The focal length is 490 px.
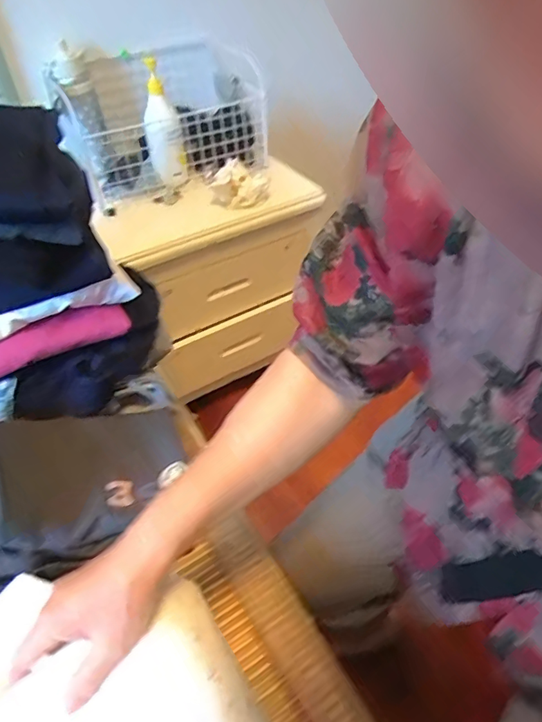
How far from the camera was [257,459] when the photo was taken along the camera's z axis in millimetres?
392

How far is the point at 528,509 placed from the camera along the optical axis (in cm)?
30.3

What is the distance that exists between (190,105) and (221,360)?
599 millimetres

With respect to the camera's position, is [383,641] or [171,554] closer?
[171,554]

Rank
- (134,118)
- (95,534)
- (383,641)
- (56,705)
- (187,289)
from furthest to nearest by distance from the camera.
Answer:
(134,118), (187,289), (383,641), (95,534), (56,705)

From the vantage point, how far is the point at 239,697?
33.8cm

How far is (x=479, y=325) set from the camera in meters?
0.29

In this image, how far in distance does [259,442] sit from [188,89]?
1.01m

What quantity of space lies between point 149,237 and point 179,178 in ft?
0.46

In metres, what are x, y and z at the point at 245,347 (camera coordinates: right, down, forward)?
(-0.060, -0.031, 1.150)

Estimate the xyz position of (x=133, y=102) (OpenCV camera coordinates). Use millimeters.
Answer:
(-310, -583, 1103)

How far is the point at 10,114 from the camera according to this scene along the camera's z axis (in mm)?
544

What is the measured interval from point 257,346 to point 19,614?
0.80 m

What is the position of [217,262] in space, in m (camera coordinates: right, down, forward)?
(-0.108, -0.199, 0.984)

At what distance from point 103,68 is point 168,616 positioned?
1.04 m

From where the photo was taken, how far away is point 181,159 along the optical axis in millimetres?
1006

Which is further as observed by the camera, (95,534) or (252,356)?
(252,356)

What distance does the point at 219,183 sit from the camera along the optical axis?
95.3 cm

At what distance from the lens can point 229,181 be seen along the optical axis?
0.96 metres

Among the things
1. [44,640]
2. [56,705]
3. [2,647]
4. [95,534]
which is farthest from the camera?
[95,534]

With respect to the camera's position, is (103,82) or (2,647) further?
(103,82)

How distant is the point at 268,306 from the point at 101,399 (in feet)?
1.86

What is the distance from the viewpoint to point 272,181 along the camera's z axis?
96.3cm
